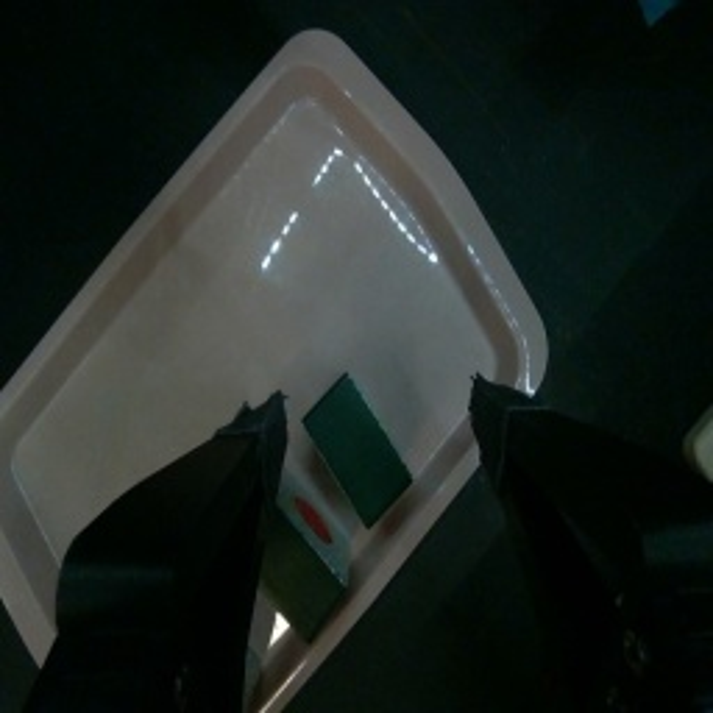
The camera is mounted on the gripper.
| depth to the plate at (249, 307) | 216 mm. |
| the spot at (472, 110) depth (from camera) | 215 mm. |
| depth to the spot at (382, 477) | 170 mm. |
| closest between the spot at (118, 129) and the spot at (408, 527) | The spot at (408, 527). |
| camera depth of the spot at (96, 277) | 216 mm. |
| the spot at (678, 71) range from camera | 209 mm. |
| the spot at (572, 396) depth estimate | 201 mm. |
